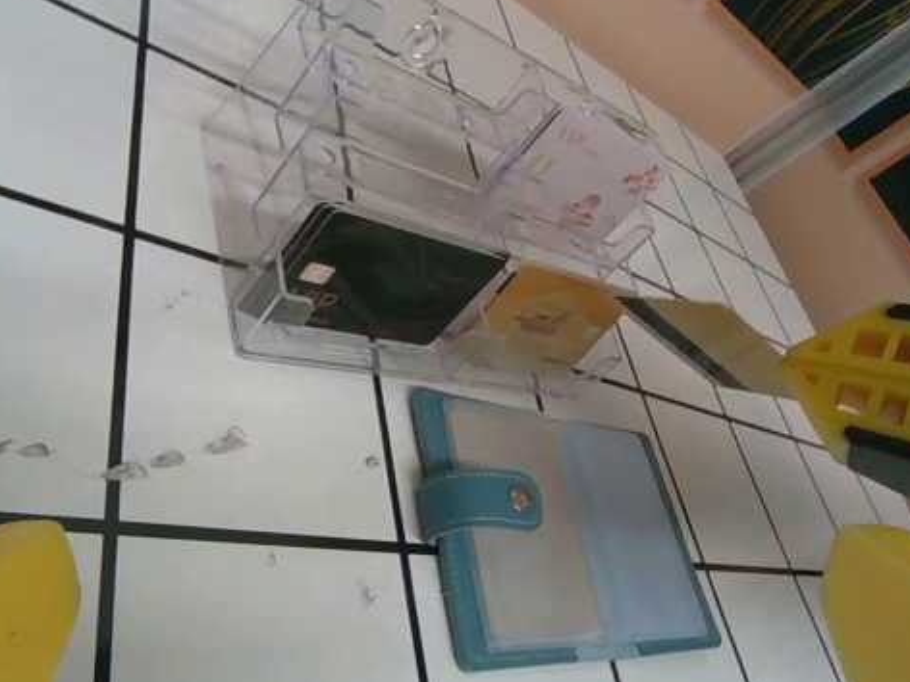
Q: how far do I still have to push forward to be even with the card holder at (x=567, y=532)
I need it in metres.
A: 0.16
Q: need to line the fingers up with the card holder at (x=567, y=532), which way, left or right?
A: right
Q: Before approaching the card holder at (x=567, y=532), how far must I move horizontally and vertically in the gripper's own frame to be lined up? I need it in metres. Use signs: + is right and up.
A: 0.05, -0.15
